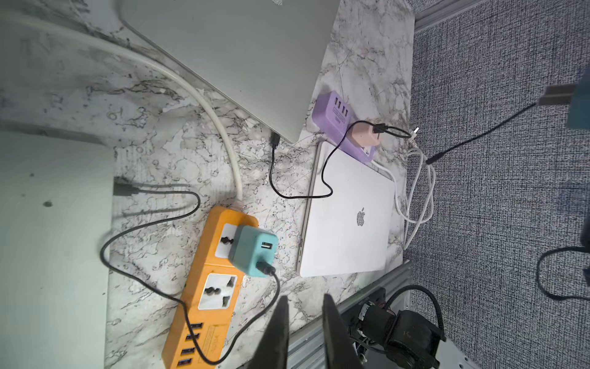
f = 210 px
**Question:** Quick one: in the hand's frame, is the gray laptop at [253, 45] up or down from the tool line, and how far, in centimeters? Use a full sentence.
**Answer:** The up/down move of the end effector in its own frame that lines it up with the gray laptop at [253, 45] is 11.9 cm up.

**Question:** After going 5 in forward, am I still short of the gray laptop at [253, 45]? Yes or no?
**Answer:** yes

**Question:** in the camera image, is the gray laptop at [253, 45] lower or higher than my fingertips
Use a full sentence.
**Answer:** The gray laptop at [253, 45] is higher in the camera image.

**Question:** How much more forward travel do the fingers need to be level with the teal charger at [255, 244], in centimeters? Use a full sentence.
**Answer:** The approach depth from the fingertips to the teal charger at [255, 244] is about 8.9 cm.

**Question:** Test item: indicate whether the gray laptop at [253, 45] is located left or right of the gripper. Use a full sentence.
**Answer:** The lateral correction needed for the gray laptop at [253, 45] is to the left.

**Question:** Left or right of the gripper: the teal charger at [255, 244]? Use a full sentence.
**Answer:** To grasp the teal charger at [255, 244], the jaws have to slide left.

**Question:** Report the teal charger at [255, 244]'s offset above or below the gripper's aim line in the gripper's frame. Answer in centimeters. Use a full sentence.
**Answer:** In gripper coordinates, the vertical correction needed to align with the teal charger at [255, 244] is 4.4 cm down.

